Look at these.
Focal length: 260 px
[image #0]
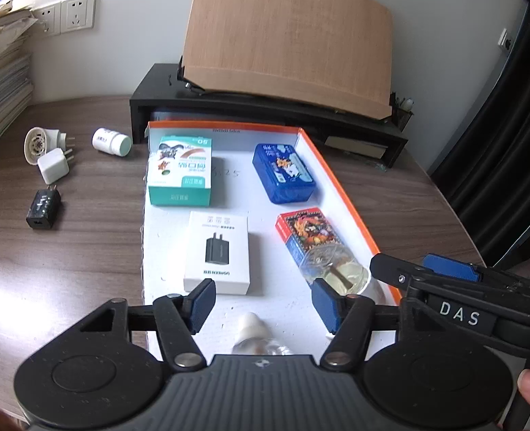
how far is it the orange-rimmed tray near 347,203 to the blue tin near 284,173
approx. 8.7 cm

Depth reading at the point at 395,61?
approx. 50.4 cm

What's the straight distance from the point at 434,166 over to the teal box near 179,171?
approx. 92.1 cm

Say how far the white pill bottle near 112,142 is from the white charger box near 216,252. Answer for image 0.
approx. 22.9 cm

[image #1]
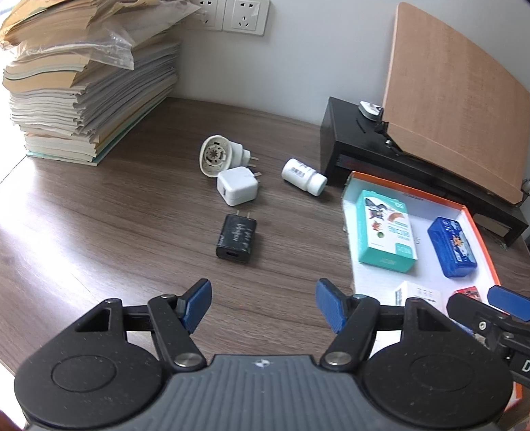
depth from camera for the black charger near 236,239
approx. 25.5 cm

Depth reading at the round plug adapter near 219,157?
approx. 32.6 cm

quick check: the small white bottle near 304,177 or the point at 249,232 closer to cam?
the point at 249,232

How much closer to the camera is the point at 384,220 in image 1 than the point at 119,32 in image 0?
6.3 cm

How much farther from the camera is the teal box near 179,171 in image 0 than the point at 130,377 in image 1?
22.7 cm

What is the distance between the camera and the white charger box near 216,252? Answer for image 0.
approx. 22.3 cm

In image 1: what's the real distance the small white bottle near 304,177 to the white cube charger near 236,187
approx. 9.5 cm

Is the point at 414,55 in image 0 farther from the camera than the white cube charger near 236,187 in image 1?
yes

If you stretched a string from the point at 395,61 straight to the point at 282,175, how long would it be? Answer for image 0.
approx. 50.9 cm

